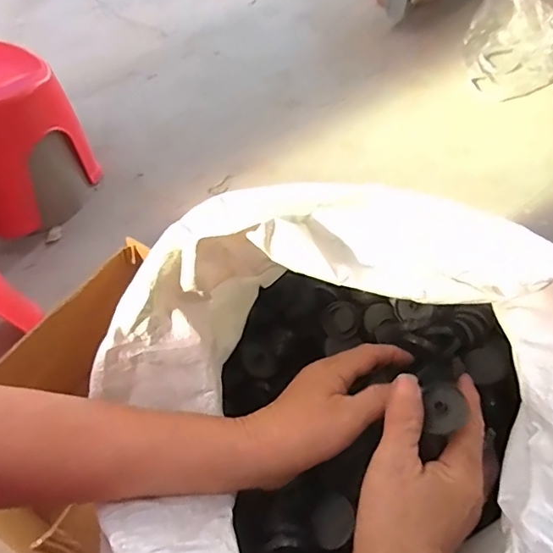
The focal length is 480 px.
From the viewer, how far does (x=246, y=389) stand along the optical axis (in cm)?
40.2

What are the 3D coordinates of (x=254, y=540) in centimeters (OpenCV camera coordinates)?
(-1.3, 16.1, 30.6)

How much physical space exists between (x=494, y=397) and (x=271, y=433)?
0.596ft

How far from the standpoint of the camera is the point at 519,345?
31.3 centimetres

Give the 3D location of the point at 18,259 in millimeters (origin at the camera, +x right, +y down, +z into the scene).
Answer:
(-552, -38, 1041)

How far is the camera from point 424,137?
129.5cm

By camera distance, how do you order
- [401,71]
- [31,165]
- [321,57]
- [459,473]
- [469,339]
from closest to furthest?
[459,473], [469,339], [31,165], [401,71], [321,57]

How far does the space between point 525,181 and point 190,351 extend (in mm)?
1138

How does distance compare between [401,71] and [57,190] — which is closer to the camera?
[57,190]

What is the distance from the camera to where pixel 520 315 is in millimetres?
330

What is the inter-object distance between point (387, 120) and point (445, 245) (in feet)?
3.65

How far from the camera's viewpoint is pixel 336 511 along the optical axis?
319mm

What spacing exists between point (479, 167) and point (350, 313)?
0.98 metres

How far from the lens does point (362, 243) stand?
318 mm

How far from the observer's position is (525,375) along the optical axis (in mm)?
306

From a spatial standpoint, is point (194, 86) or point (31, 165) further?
point (194, 86)

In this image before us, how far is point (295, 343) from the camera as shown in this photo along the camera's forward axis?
0.44 metres

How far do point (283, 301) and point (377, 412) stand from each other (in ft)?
0.53

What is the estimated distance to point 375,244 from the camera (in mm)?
318

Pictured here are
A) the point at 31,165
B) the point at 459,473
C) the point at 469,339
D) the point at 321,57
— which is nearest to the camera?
the point at 459,473

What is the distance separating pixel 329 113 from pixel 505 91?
538 mm

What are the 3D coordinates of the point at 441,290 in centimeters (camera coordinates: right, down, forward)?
(10.4, 0.9, 30.5)
